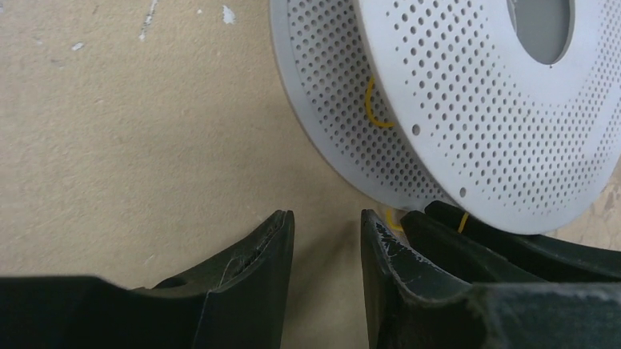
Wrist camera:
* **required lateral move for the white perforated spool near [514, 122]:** right
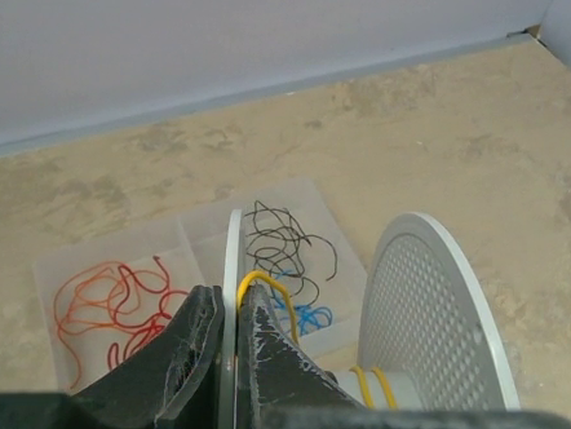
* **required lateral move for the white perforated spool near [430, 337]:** right
